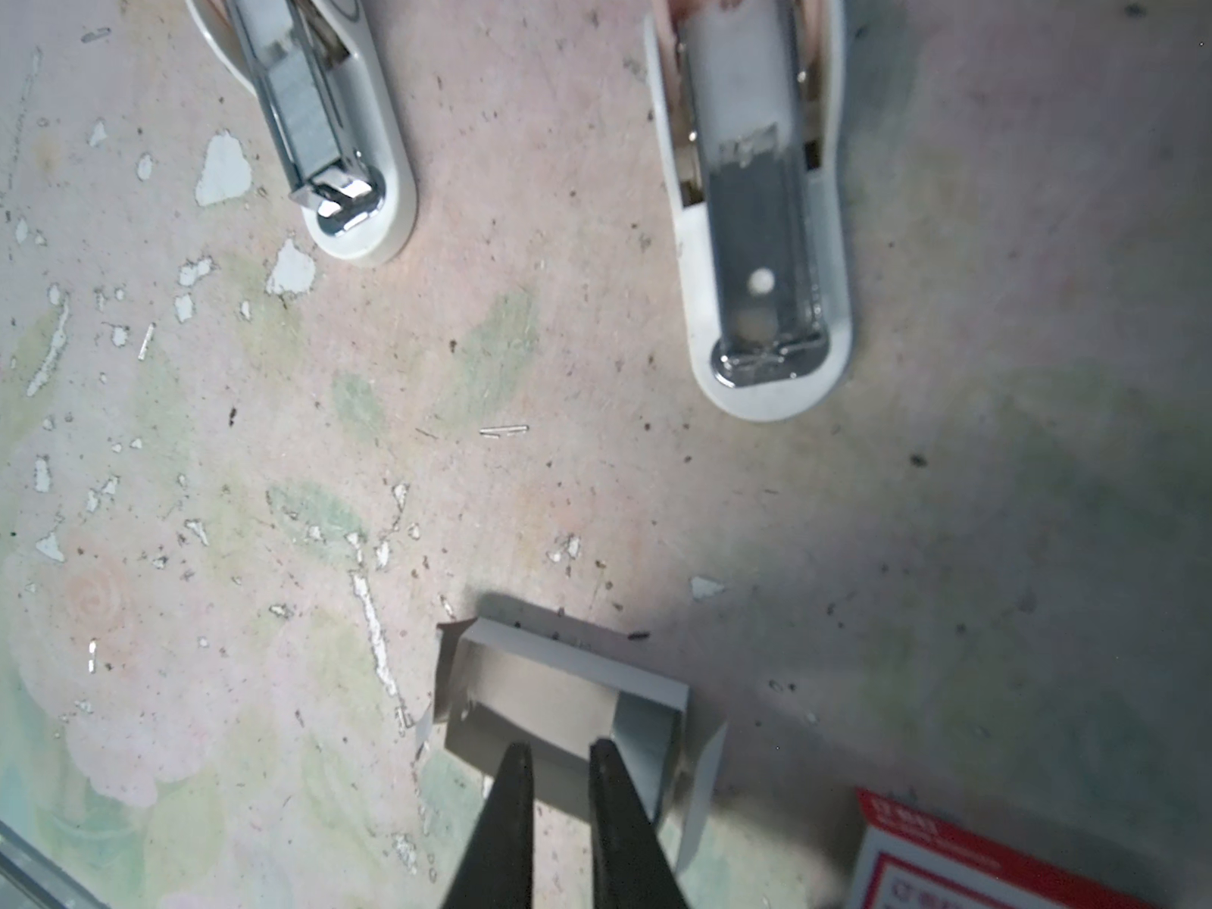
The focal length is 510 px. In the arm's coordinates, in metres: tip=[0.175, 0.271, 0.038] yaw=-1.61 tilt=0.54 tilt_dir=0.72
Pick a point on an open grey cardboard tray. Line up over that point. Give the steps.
Open grey cardboard tray: at (601, 673)
Spot straight below the gripper: (581, 716)
Error right in the image ≈ 0.004 m
Error up in the image ≈ 0.008 m
Image right, in the arm's axes = (cos(yaw), sin(yaw)) = (cos(-1.61), sin(-1.61)) = (-0.039, -0.999)
Image up, in the arm's axes = (-sin(yaw), cos(yaw)) = (0.999, -0.039)
Move = error right × image right + error up × image up = 0.004 × (-0.039, -0.999) + 0.008 × (0.999, -0.039) = (0.008, -0.004) m
Goal = tip + move = (0.175, 0.271) + (0.008, -0.004) = (0.183, 0.267) m
Length of the move = √(0.008² + (-0.004)²) = 0.009 m
Lined up to begin with (within 0.02 m)? 0.009 < 0.02, so yes
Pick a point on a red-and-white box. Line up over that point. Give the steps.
Red-and-white box: at (957, 865)
Spot straight below the gripper: (581, 716)
Error right in the image ≈ 0.067 m
Error up in the image ≈ -0.010 m
Image right, in the arm's axes = (cos(yaw), sin(yaw)) = (cos(-1.61), sin(-1.61)) = (-0.039, -0.999)
Image up, in the arm's axes = (-sin(yaw), cos(yaw)) = (0.999, -0.039)
Move = error right × image right + error up × image up = 0.067 × (-0.039, -0.999) + (-0.010) × (0.999, -0.039) = (-0.013, -0.067) m
Goal = tip + move = (0.175, 0.271) + (-0.013, -0.067) = (0.162, 0.204) m
Length of the move = √((-0.013)² + (-0.067)²) = 0.068 m
Lined up to begin with (within 0.02 m)? 0.068 ≥ 0.02, so no
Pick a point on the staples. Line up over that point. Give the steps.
Staples: at (504, 431)
Spot straight below the gripper: (581, 716)
Error right in the image ≈ -0.021 m
Error up in the image ≈ 0.057 m
Image right, in the arm's axes = (cos(yaw), sin(yaw)) = (cos(-1.61), sin(-1.61)) = (-0.039, -0.999)
Image up, in the arm's axes = (-sin(yaw), cos(yaw)) = (0.999, -0.039)
Move = error right × image right + error up × image up = -0.021 × (-0.039, -0.999) + 0.057 × (0.999, -0.039) = (0.058, 0.019) m
Goal = tip + move = (0.175, 0.271) + (0.058, 0.019) = (0.233, 0.290) m
Length of the move = √(0.058² + 0.019²) = 0.061 m
Lined up to begin with (within 0.02 m)? 0.061 ≥ 0.02, so no
